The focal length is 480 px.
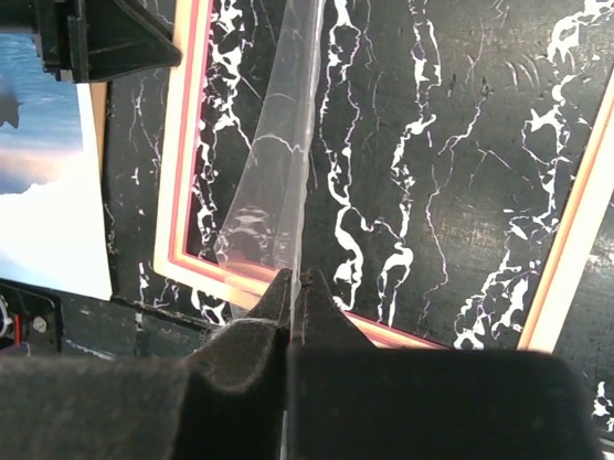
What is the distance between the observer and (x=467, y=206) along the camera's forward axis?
13.31 inches

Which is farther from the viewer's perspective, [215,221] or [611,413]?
[215,221]

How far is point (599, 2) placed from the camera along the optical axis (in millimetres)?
278

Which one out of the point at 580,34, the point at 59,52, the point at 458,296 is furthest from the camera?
the point at 458,296

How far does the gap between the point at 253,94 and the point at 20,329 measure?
1.394 feet

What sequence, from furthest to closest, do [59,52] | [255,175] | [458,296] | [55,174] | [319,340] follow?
[55,174] > [255,175] > [458,296] > [59,52] > [319,340]

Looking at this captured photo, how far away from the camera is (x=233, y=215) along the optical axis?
1.390 feet

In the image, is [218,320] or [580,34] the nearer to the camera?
[580,34]

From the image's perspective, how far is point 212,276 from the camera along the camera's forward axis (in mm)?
435

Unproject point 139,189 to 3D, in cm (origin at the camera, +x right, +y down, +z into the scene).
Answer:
(-15.9, -3.9, 46.1)

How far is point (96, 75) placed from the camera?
34.8 cm

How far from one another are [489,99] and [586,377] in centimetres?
20.7

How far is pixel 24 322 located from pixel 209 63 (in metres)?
0.40

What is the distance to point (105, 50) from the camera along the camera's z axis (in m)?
0.34

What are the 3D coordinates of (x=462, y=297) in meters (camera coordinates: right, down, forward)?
(0.116, 0.050, 0.355)

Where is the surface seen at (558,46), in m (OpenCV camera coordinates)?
(0.158, -0.116, 0.292)

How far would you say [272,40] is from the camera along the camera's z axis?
37.1cm

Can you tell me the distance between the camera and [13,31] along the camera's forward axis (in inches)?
11.77

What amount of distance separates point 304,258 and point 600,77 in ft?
0.83

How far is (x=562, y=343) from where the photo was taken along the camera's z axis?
333 mm

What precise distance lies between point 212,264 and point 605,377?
32.4cm

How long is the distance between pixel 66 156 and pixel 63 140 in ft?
0.05
